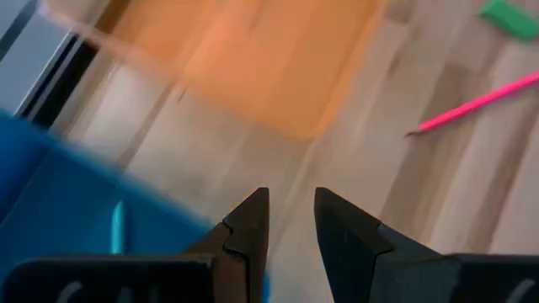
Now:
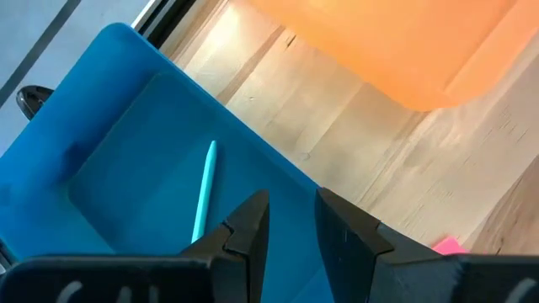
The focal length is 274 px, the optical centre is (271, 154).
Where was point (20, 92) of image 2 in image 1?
out of view
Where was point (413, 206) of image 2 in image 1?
hidden
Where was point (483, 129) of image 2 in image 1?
[359, 143]
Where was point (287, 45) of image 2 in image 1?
[178, 100]
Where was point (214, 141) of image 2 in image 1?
[120, 203]
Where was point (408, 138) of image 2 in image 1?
[300, 164]
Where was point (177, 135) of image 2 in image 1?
[82, 208]
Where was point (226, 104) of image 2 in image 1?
[126, 169]
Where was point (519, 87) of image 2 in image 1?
[377, 103]
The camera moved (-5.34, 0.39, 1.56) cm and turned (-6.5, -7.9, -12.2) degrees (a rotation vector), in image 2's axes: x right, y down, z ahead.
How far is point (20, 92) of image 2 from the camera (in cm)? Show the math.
Match in image 1: out of view, so can't triangulate
Estimated depth ~ 25.2 cm
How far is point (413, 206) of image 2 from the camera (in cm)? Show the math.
Match in image 1: hidden, so can't triangulate
Estimated depth ~ 21.5 cm
